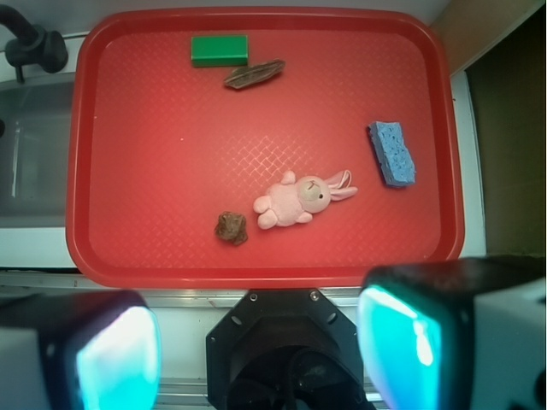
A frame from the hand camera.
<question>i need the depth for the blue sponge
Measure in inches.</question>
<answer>10.9 inches</answer>
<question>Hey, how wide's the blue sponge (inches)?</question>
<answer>1.2 inches</answer>
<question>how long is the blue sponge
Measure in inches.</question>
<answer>2.7 inches</answer>
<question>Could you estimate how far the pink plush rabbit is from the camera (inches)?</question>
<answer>10.6 inches</answer>
